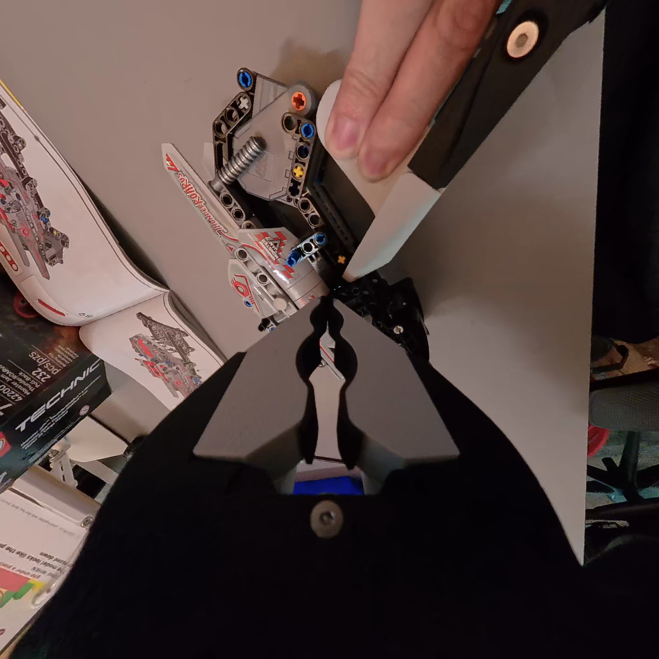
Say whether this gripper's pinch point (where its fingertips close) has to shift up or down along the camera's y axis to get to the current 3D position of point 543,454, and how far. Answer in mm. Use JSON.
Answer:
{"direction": "down", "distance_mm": 152}

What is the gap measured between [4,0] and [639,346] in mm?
1104

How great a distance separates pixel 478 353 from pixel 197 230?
0.247 meters

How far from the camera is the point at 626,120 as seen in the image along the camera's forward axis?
0.494 ft

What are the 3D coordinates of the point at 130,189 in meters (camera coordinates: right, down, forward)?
(-0.141, -0.099, 0.196)

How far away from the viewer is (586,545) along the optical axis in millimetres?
1012

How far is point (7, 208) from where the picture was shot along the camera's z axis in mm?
216

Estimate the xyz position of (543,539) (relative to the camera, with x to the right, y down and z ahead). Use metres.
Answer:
(0.040, 0.039, 0.051)

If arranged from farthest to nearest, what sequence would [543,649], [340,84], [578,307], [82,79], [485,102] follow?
[578,307] → [82,79] → [340,84] → [485,102] → [543,649]

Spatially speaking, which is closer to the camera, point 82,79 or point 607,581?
point 607,581

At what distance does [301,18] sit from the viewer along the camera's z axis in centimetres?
13.6

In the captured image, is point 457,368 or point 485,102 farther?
point 457,368

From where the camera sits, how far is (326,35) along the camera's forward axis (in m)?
0.138

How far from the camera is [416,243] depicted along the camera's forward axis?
19.1cm

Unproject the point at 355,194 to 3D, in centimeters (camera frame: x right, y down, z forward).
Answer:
(1.7, -8.7, 17.8)

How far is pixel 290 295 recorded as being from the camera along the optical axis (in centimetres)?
15.1

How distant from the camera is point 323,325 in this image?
0.127m

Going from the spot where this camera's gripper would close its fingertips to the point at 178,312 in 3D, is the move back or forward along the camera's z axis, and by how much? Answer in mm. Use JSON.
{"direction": "forward", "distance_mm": 93}

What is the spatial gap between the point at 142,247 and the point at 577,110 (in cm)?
29.2

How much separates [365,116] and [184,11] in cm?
12.6

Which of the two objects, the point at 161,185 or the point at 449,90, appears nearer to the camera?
the point at 449,90

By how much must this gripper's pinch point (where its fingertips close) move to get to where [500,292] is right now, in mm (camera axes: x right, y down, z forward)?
(125, -13, 50)

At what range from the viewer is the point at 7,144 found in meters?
0.189

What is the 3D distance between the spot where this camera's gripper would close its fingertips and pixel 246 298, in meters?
0.052

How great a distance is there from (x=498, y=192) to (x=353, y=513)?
191mm

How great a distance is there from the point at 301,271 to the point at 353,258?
0.030m

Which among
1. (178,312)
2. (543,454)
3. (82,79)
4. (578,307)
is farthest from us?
(543,454)
